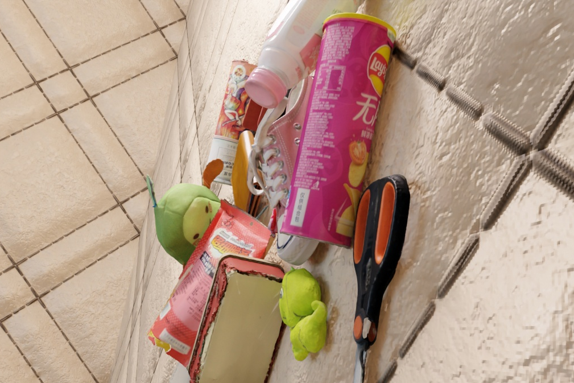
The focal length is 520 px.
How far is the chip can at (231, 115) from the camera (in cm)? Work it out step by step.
Edge pixels: (245, 60), (216, 182)
True span parallel to the image plane ≈ 22.0 cm
Span in the image = √((245 - 216)² + (182 - 60)²) = 125 px
Distance = focal length · true span / span in the image = 520 · 22.0 / 125 = 91.5 cm
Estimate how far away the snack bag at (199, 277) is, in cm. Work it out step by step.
Edge pixels: (250, 215), (171, 356)
True span parallel to the image plane ≈ 21.4 cm
Span in the image = √((250 - 171)² + (356 - 215)²) = 162 px
Distance = focal length · true span / span in the image = 520 · 21.4 / 162 = 68.7 cm
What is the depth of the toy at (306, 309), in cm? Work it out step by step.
Edge pixels: (290, 269), (316, 353)
True span parallel to the image plane ≈ 8.9 cm
Span in the image = √((316 - 290)² + (353 - 269)²) = 88 px
Distance = focal length · true span / span in the image = 520 · 8.9 / 88 = 52.6 cm
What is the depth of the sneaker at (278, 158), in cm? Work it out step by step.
Edge pixels: (291, 89), (297, 265)
True span parallel to the image plane ≈ 20.1 cm
Span in the image = √((297 - 291)² + (265 - 89)²) = 176 px
Distance = focal length · true span / span in the image = 520 · 20.1 / 176 = 59.4 cm
